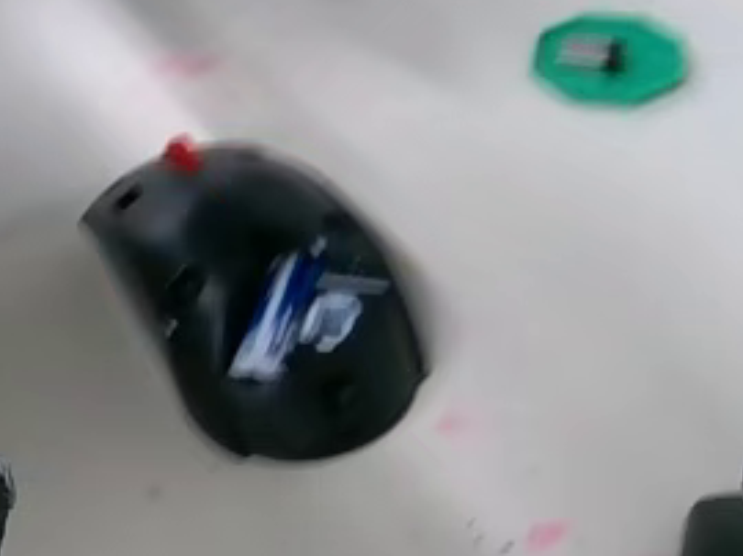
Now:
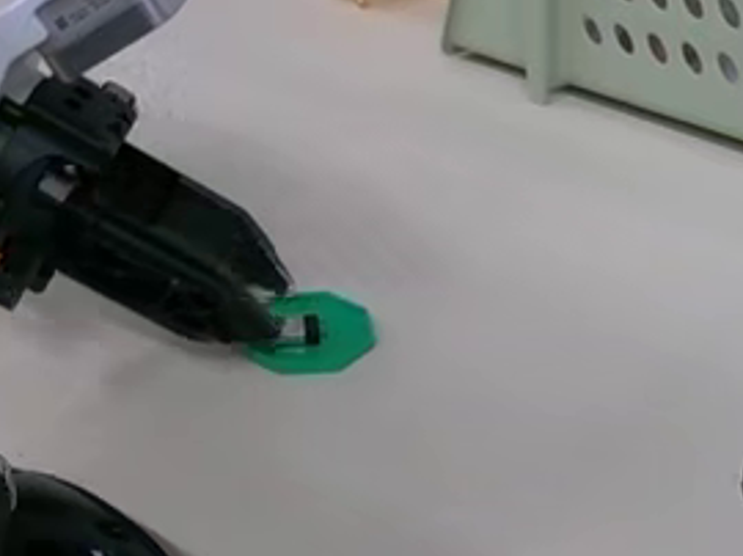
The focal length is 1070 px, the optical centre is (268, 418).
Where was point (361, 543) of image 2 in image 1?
[605, 290]
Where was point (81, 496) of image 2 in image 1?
[322, 188]
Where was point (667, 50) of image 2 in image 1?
out of view
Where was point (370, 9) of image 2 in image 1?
out of view
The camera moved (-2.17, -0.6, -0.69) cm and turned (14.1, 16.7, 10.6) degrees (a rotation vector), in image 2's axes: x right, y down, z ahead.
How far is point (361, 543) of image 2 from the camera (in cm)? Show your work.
Match in image 1: (605, 290)
Lens distortion: small
Corrected for the turn = (605, 290) rotated by (-14.1, -16.7, -10.6) degrees = (279, 526)
Parallax in x = 279 − 361 = -82 px
Pixels from centre = 279 − 268 = 11 px
Depth = (focal length × move right − pixels from centre × move ahead) / parallax = (1070 × (-2.17) − 11 × (-0.69)) / (-82) = (-2321.9 − (-7.59)) / (-82) = -2314.31 / (-82) = 28.2 cm
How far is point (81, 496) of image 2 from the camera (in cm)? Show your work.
Match in image 1: (322, 188)
Lens distortion: small
Corrected for the turn = (322, 188) rotated by (-14.1, -16.7, -10.6) degrees = (-12, 475)
Parallax in x = -12 − 81 = -93 px
Pixels from centre = -12 − 268 = -280 px
Depth = (focal length × move right − pixels from centre × move ahead) / parallax = (1070 × (-2.17) − (-280) × (-0.69)) / (-93) = (-2321.9 − 193.2) / (-93) = -2515.1 / (-93) = 27.0 cm
